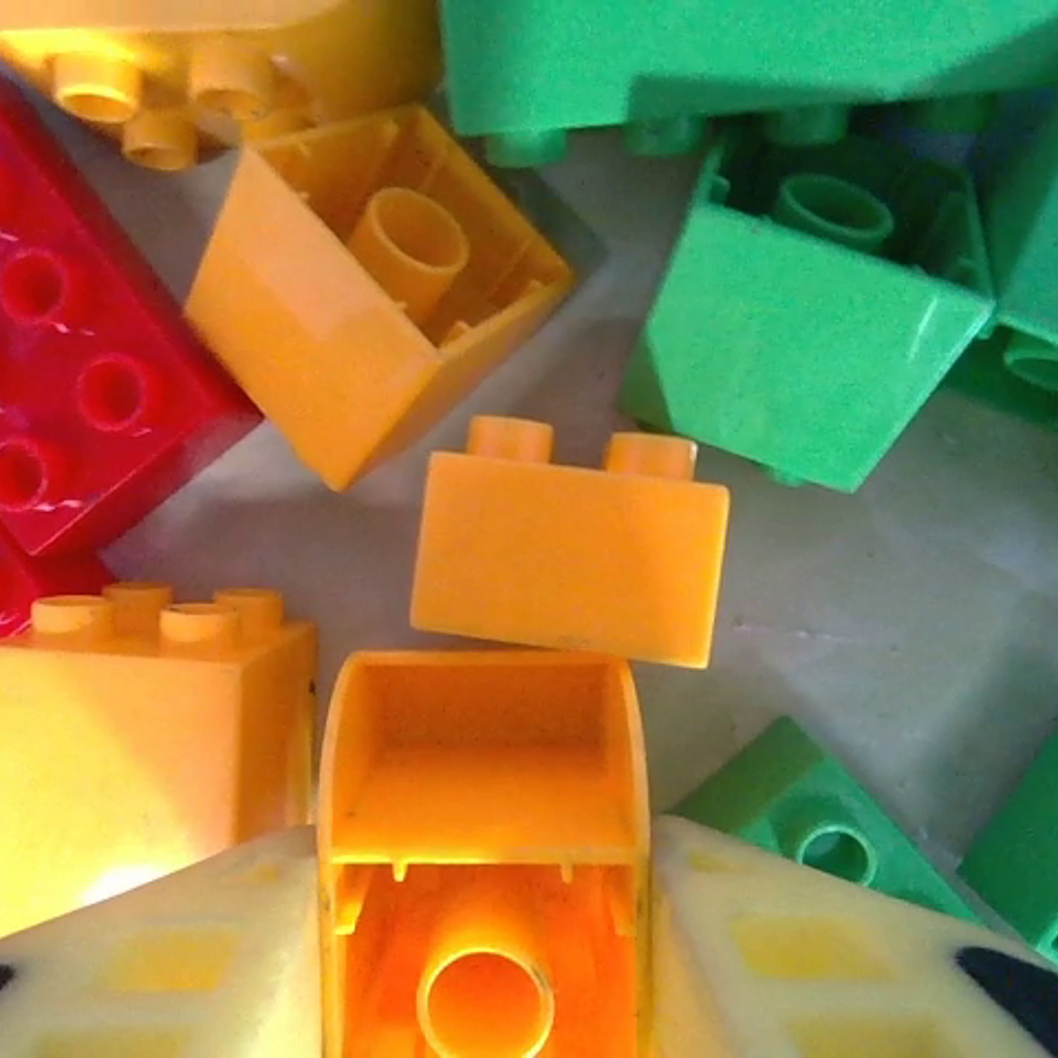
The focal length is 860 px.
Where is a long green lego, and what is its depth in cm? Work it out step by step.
Pixel: (805, 325)
Opposite edges: (763, 461), (885, 144)
Span in the image = sqrt((885 - 763)^2 + (461 - 144)^2) = 340 px
True span ≈ 3.9 cm
Distance from the camera = focal length * true span / span in the image = 860 * 3.9 / 340 = 9.9 cm
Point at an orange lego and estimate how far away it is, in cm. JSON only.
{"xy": [369, 276], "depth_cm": 9.1}
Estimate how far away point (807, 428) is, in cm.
10.0
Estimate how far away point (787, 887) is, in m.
0.07
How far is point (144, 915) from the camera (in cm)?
7.1
